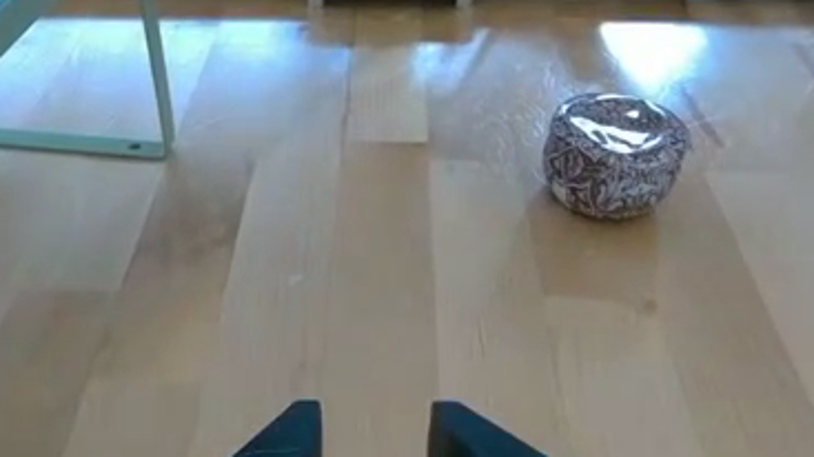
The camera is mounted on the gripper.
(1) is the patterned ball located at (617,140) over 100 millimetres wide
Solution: no
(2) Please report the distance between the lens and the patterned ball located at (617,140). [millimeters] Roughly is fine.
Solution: 321 millimetres
